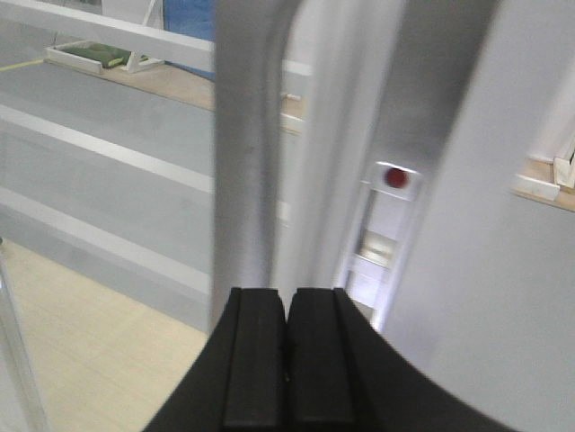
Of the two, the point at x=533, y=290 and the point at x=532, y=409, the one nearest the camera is the point at x=532, y=409.
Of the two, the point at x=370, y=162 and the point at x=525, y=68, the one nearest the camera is the point at x=525, y=68.
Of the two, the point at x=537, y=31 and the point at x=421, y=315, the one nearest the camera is the point at x=537, y=31.
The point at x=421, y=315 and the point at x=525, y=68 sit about 15 cm from each other.
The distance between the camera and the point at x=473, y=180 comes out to 22 cm.
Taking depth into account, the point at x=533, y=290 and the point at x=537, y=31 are 172 cm apart.
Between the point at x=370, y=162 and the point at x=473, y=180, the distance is 5 cm.
